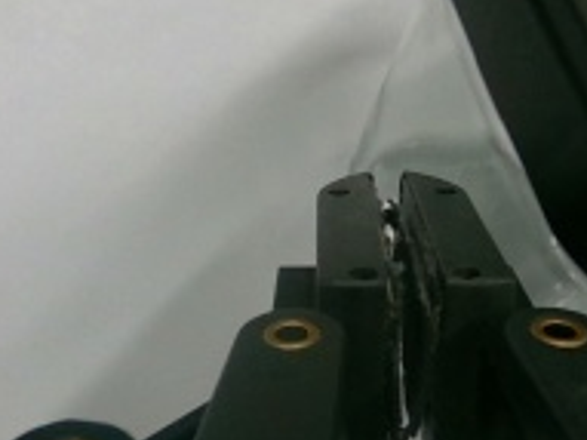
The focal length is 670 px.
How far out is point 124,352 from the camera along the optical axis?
0.131 m

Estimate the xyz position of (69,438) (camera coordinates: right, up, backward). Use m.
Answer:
(-0.021, -0.021, -0.063)

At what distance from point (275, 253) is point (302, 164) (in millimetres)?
25

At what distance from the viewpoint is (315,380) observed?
2.63 inches

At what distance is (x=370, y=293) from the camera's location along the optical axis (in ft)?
0.266

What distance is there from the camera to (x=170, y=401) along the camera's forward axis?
0.127 m

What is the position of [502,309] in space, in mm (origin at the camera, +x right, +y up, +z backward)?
(26, -11, -81)

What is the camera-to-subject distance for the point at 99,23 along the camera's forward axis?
0.169m

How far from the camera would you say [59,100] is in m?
0.156

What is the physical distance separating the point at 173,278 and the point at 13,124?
5.0 cm

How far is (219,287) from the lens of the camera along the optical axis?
141 mm

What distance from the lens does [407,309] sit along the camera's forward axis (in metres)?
0.090

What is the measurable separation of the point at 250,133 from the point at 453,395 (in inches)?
3.74

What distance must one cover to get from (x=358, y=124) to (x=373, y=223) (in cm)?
7.5

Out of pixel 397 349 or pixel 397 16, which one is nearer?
pixel 397 349

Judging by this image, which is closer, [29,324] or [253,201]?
[29,324]

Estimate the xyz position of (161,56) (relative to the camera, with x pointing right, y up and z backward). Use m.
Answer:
(-0.032, 0.040, -0.167)

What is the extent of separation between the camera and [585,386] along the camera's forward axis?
0.063 metres

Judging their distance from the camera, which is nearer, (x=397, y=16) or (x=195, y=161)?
(x=195, y=161)

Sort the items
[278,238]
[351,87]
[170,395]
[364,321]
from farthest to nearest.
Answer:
[351,87], [278,238], [170,395], [364,321]

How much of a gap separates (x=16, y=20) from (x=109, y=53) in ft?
0.075

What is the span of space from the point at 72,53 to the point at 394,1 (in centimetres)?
9.1

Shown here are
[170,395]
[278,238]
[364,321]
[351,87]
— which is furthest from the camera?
[351,87]
